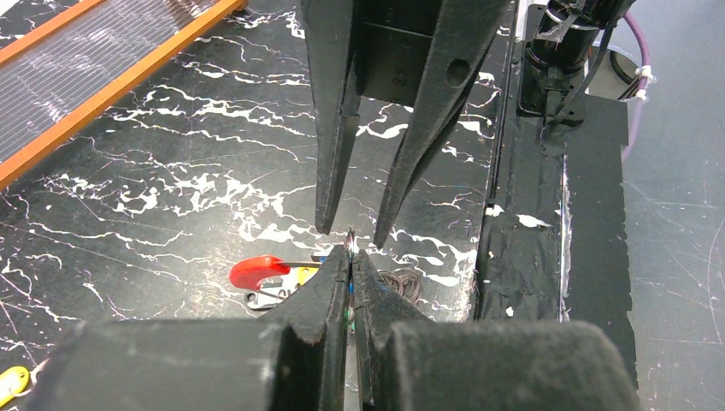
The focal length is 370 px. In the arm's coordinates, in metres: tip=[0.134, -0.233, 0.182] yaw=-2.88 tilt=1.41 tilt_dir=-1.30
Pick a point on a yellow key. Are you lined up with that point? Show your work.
Yellow key: at (19, 383)
Where the gripper would land, going straight down: (355, 339)
Error right in the image ≈ -0.260 m
Error up in the image ≈ -0.034 m
Image right, in the arm's axes = (cos(yaw), sin(yaw)) = (cos(-2.88), sin(-2.88)) = (-0.966, -0.259)
Image up, in the arm's axes = (-sin(yaw), cos(yaw)) = (0.259, -0.966)
Move = error right × image right + error up × image up = -0.260 × (-0.966, -0.259) + (-0.034) × (0.259, -0.966) = (0.242, 0.100) m
New position = tip + move = (0.134, -0.233) + (0.242, 0.100) = (0.376, -0.133) m
Length of the move = √(0.242² + 0.100²) = 0.262 m
Lined up (within 0.02 m)? 0.262 ≥ 0.02, so no
